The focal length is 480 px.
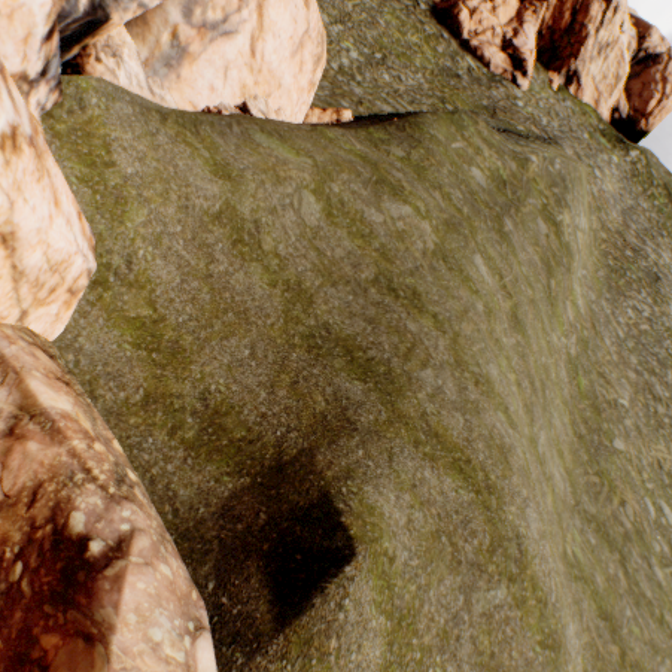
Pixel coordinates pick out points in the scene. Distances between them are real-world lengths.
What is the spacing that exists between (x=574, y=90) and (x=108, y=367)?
219ft

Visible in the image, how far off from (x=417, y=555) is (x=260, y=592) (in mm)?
2964

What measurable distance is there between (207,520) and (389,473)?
11.2 ft

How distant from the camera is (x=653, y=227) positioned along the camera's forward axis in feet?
175

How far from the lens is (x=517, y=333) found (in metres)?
17.3

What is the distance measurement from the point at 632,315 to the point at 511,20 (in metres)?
38.7

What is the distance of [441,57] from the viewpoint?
4796 centimetres

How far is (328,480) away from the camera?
315 inches

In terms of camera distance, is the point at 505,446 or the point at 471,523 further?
the point at 505,446

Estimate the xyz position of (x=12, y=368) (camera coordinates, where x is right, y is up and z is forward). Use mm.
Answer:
(-4233, -440, 5901)

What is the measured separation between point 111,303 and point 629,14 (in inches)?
3039

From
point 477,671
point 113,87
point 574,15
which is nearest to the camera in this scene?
point 477,671

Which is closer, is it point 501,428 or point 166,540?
point 166,540

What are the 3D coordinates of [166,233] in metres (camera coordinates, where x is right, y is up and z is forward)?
(-3.57, 2.11, 9.90)

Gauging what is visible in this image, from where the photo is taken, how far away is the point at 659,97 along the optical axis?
209 ft

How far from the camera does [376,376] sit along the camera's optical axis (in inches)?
414

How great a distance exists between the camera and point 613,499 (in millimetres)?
19110

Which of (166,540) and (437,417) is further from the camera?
(437,417)

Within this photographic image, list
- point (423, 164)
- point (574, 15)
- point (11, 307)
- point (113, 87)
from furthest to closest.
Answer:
point (574, 15) > point (423, 164) > point (113, 87) > point (11, 307)

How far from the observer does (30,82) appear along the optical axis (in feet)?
26.8

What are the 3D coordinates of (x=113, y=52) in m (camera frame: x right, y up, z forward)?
(-4.88, 6.13, 10.58)

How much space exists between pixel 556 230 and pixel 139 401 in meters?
24.3

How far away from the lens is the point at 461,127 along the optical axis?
2510 centimetres
